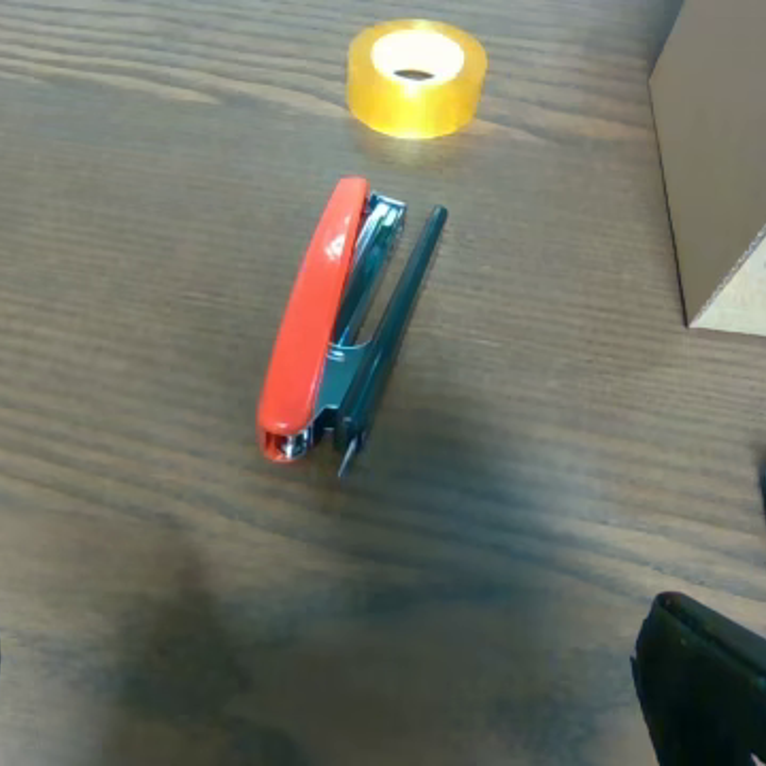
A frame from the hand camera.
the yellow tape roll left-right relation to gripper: right
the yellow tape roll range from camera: 282mm
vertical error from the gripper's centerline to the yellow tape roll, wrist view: up by 67mm
